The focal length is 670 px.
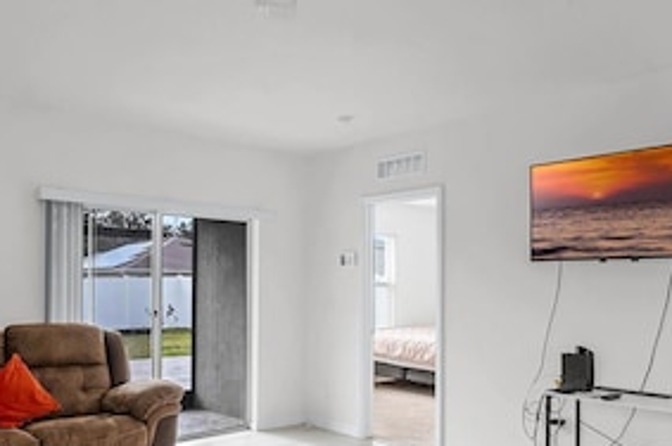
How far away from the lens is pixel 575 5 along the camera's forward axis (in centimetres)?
311

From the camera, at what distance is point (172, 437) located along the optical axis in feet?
13.8

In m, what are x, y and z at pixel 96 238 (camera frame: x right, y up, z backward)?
(-1.86, -0.15, -5.25)

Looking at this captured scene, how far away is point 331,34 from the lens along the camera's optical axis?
3479 millimetres

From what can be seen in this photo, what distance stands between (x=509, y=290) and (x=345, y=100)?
1.70m

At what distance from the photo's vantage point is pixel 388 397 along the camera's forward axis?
778 centimetres

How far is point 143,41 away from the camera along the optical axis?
361 centimetres

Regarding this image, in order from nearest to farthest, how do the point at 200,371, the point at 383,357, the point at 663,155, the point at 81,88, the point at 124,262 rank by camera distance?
the point at 663,155
the point at 81,88
the point at 124,262
the point at 200,371
the point at 383,357

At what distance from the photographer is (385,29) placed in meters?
3.41

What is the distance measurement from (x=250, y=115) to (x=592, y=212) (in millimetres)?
2481

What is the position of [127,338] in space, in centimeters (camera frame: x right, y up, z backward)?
(-172, -97, -544)

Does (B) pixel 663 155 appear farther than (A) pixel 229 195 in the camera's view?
No

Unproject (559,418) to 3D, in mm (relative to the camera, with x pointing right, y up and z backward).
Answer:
(1437, -1268, -4104)

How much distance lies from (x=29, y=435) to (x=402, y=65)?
2.97 metres

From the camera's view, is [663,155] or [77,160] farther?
[77,160]

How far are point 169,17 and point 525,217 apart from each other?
2.54 metres

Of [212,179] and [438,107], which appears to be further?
[212,179]

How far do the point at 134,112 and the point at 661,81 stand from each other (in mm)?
3485

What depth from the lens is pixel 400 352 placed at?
8326 mm

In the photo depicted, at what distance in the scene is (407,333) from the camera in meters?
8.70

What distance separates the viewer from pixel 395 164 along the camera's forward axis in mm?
5507

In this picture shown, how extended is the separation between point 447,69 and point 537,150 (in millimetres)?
932

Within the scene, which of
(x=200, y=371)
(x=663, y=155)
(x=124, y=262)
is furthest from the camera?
(x=200, y=371)
